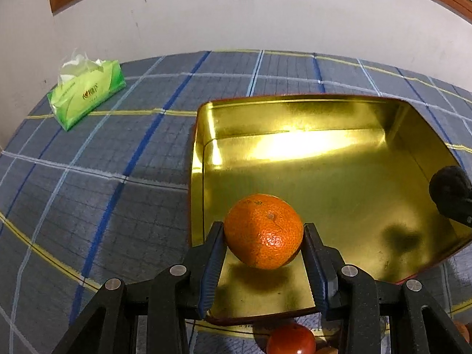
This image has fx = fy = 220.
Tell me the distance between the large orange mandarin at <262, 228> and the green tissue pack at <87, 83>. -> 34.8 cm
How wide does the hand have to open to take the large orange mandarin at <262, 228>? -> 3.8 cm
Where along the depth axis is the large orange mandarin at <262, 228>, counting from the camera? -> 10.0 cm
